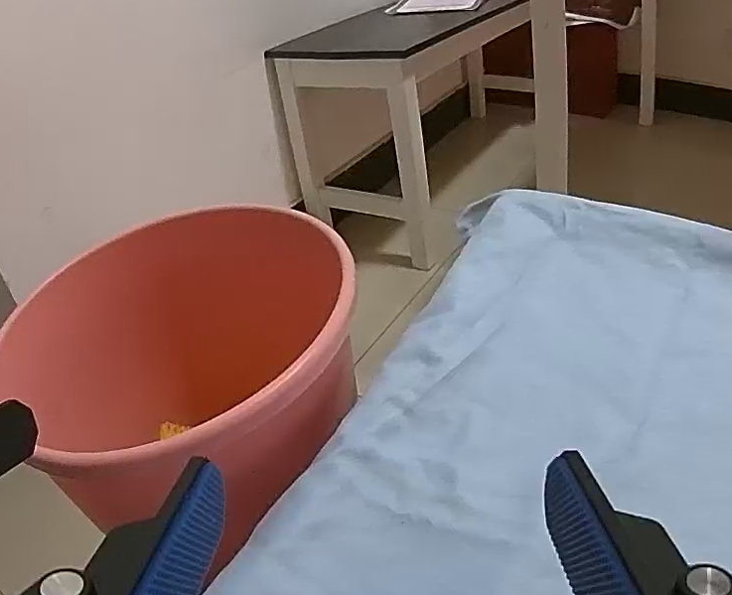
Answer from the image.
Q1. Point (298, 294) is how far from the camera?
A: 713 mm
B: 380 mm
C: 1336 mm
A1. B

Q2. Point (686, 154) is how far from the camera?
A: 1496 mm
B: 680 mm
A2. A

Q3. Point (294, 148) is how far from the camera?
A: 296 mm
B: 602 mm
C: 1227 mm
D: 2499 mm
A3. C

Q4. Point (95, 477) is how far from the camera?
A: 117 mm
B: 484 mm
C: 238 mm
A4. C

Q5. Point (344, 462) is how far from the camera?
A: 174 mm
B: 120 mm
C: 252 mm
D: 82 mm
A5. C

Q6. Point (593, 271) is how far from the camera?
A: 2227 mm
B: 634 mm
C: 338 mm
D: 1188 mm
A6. C

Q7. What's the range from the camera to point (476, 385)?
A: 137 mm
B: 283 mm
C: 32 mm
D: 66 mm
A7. B

